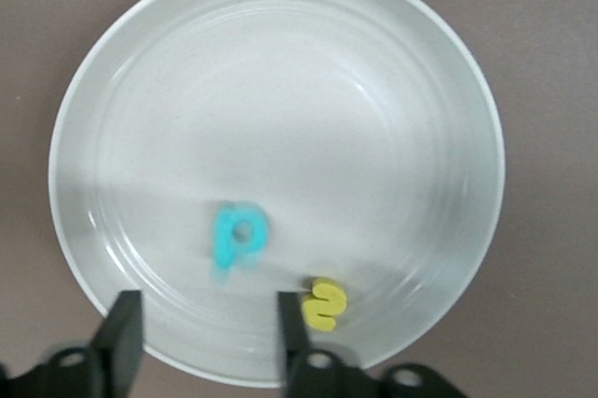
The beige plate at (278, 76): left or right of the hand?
Right, that's it.
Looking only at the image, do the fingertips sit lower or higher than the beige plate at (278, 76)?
The fingertips are lower in the image.
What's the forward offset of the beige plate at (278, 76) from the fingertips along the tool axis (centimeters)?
I'd say 6.9 cm.
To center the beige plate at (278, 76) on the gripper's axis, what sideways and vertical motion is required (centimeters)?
You'd move 2.7 cm right and 8.1 cm up.
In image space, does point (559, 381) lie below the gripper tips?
Yes.
